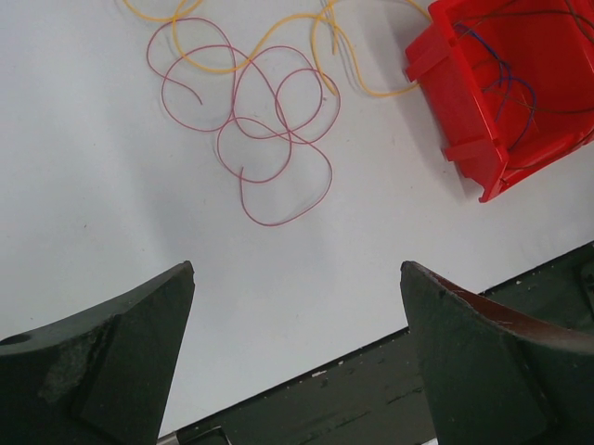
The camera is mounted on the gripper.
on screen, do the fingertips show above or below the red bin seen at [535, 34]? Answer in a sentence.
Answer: In the 2D image, the fingertips are below the red bin seen at [535, 34].
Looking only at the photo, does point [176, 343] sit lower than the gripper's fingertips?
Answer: Yes.
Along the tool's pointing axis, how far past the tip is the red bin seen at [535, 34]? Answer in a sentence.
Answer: The along-axis distance from the fingertips to the red bin seen at [535, 34] works out to 269 mm.
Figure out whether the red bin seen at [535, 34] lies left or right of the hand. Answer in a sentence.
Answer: To center on the red bin seen at [535, 34], the arm must translate right.
